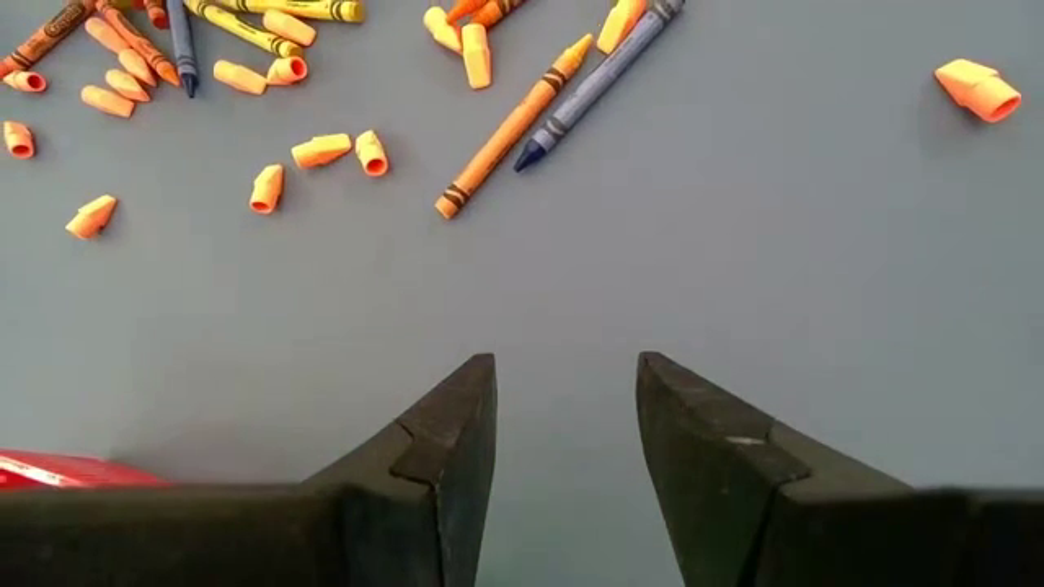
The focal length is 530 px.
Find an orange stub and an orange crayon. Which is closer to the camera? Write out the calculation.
Orange stub: pixel (981, 92), depth: about 16.5 cm
Orange crayon: pixel (560, 74), depth: about 21.1 cm
Comparison: 16.5 < 21.1
Closer: orange stub
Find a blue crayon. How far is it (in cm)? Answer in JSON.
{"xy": [581, 103], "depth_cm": 20.6}
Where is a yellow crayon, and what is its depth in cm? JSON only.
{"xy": [266, 41], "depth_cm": 26.0}
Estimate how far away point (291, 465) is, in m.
0.215
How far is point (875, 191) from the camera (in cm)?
17.4
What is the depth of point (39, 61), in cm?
31.7
